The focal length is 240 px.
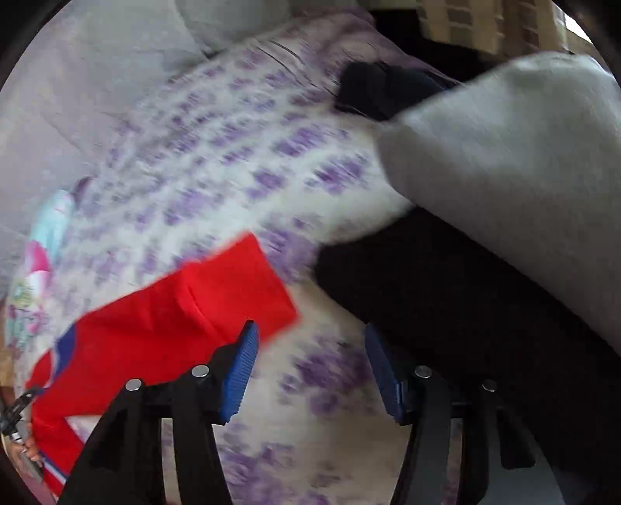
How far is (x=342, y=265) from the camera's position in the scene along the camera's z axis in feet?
0.45

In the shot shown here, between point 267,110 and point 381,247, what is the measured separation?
33.9 centimetres

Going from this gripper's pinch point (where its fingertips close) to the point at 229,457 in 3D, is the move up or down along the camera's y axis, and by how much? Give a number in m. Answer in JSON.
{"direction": "down", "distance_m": 0.078}

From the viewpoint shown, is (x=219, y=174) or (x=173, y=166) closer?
(x=219, y=174)

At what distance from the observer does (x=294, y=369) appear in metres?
0.12

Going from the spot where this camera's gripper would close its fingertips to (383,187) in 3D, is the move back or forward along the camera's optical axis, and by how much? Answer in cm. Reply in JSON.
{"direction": "forward", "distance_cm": 5.0}

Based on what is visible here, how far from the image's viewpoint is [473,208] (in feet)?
0.27

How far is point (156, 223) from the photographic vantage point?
241mm

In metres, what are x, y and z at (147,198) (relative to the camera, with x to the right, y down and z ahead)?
(-0.246, -0.099, 0.287)

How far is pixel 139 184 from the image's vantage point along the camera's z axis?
337 mm

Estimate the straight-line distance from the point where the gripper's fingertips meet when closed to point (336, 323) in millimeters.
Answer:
14

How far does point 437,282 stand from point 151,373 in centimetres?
19.7

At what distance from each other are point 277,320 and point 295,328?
0.01 m

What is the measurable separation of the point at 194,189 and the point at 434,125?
258 mm

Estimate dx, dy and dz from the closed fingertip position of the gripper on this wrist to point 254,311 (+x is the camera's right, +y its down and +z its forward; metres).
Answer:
(-0.036, -0.008, 0.013)

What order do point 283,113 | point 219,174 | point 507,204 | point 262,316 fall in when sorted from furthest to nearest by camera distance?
1. point 283,113
2. point 219,174
3. point 262,316
4. point 507,204

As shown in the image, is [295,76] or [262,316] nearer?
[262,316]

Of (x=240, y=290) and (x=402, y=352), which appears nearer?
(x=402, y=352)

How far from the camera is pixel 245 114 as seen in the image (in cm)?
33.9

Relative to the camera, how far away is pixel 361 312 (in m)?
0.13

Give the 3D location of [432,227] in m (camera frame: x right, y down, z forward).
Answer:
(0.066, -0.020, 0.117)

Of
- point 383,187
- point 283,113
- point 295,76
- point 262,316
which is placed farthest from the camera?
point 295,76

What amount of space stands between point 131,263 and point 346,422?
263 mm

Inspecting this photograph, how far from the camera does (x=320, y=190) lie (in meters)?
0.19

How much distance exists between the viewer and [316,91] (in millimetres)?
343

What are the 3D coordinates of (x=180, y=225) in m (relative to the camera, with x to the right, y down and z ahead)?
(-0.138, -0.041, 0.222)
